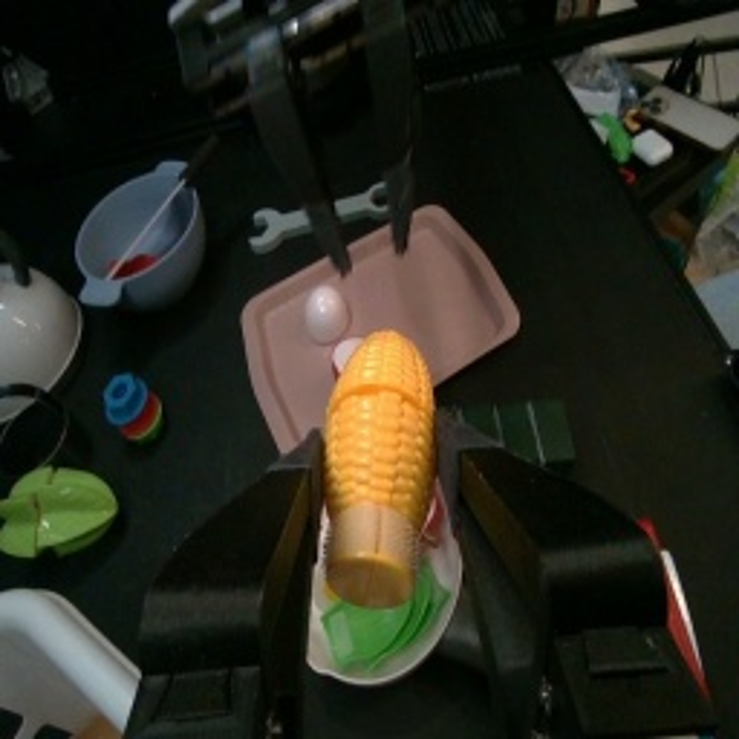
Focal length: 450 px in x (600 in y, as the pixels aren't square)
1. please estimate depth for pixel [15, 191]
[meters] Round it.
0.48 meters
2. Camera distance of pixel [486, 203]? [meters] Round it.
0.38 meters
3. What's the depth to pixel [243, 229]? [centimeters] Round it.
40 centimeters
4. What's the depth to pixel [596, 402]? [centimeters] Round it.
29 centimeters
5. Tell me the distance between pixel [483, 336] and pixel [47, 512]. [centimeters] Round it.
28 centimeters
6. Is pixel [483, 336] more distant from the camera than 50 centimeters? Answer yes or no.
no
